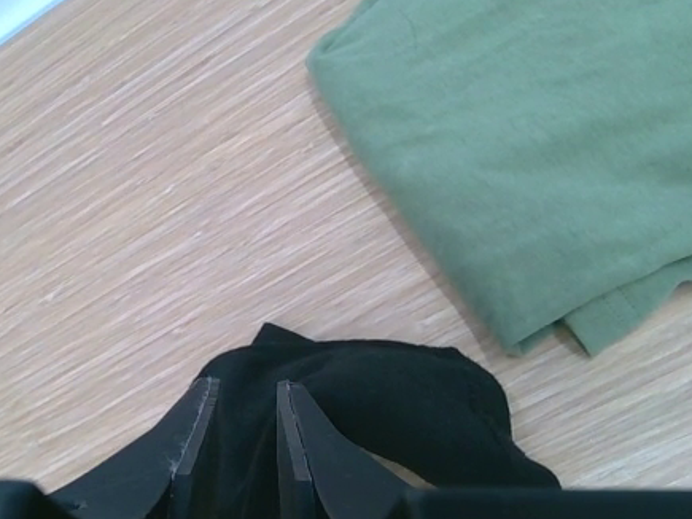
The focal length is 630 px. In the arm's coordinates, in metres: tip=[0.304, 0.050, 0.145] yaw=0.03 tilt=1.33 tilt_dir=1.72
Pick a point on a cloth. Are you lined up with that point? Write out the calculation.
Cloth: at (549, 102)
Where the gripper would land if lowered vertically: (386, 491)
Offset right in the image ≈ 0.088 m
Offset up in the image ≈ 0.145 m
Image right, in the arm's axes = (cos(yaw), sin(yaw)) = (cos(0.03), sin(0.03)) = (1.000, 0.030)
Image up, in the arm's axes = (-sin(yaw), cos(yaw)) = (-0.030, 1.000)
Move = offset right · image right + offset up · image up = 0.088 · (1.000, 0.030) + 0.145 · (-0.030, 1.000) = (0.084, 0.148) m
Target = tip + move = (0.304, 0.050) + (0.084, 0.148) = (0.388, 0.198) m
Distance to move = √(0.084² + 0.148²) = 0.170 m
Lined up (within 0.02 m)? 0.170 ≥ 0.02, so no
